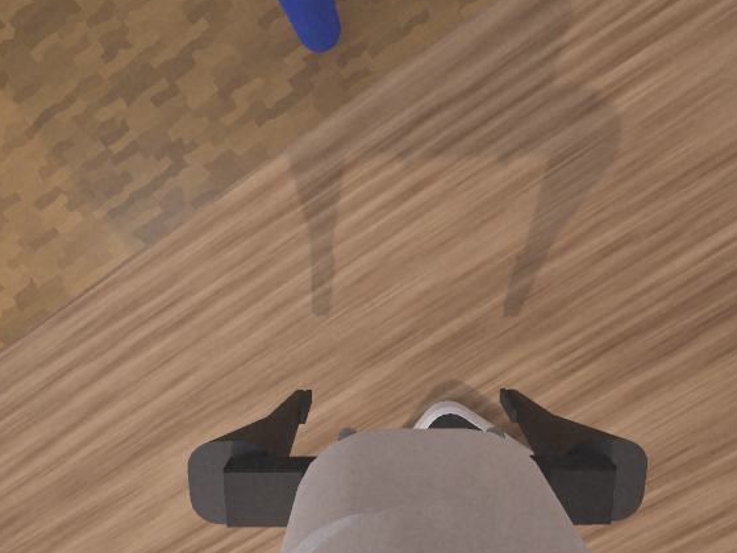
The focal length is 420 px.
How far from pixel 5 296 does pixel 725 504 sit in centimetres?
129.2

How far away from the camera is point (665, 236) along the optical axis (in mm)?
157

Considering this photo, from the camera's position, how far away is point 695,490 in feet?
0.590

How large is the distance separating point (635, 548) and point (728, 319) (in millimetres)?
111

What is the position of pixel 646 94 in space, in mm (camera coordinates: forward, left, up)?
(147, -100, 65)

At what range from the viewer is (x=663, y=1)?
0.462ft

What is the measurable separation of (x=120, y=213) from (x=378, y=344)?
97.3 centimetres

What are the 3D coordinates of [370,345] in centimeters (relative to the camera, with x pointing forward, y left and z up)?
(17.0, -0.1, -2.8)

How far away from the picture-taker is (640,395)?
0.171 metres

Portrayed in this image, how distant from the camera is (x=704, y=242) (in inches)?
6.20

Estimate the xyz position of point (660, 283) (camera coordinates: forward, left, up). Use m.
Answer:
(0.161, -0.115, -0.003)

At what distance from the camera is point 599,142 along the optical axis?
15.1 cm

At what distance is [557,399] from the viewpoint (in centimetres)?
17.3

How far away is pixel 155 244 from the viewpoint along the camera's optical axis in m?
0.164

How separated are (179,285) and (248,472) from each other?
92mm

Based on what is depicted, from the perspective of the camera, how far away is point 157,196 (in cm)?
94.0

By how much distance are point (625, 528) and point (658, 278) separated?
0.115 m
